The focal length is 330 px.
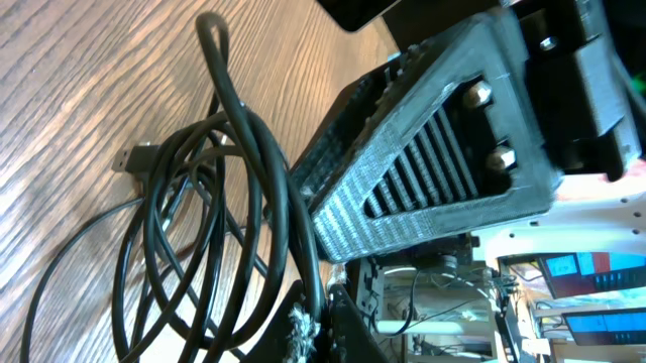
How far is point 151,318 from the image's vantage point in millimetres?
242

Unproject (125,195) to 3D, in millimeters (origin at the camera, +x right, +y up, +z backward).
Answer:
(-151, -10, -249)

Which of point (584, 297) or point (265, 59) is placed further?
point (584, 297)

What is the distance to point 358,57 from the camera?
66.9cm

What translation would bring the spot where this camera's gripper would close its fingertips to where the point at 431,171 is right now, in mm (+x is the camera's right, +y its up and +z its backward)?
(32, 37, -1)

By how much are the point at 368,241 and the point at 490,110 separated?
0.051 metres

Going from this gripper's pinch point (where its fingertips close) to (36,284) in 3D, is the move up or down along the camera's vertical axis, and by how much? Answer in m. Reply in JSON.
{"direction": "down", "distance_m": 0.029}

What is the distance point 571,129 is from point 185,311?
0.279 meters

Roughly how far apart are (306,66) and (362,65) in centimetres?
22.1

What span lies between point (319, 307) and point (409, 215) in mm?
35

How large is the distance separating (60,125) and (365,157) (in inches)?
9.36

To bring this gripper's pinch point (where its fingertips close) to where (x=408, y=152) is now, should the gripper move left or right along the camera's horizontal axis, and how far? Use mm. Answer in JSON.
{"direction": "right", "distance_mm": 25}

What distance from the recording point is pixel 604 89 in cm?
9.5

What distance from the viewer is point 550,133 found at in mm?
103

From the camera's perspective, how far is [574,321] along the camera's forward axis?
181.1cm

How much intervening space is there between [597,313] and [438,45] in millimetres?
2269

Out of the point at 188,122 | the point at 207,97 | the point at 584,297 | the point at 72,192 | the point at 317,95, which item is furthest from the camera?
the point at 584,297

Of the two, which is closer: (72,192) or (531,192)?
(531,192)

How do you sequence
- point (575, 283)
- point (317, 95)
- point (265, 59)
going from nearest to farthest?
1. point (265, 59)
2. point (317, 95)
3. point (575, 283)

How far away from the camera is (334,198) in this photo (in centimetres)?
8.6

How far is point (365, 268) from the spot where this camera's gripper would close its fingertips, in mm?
380

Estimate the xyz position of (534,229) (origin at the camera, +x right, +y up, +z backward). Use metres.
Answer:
(0.232, -0.052, -0.358)

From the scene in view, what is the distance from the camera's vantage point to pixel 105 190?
0.780 ft

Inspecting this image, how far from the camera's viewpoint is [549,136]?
0.339ft

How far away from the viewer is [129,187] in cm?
25.3

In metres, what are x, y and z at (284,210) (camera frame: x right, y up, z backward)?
(-0.011, -0.008, -0.089)

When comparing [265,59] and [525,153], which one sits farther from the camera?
[265,59]
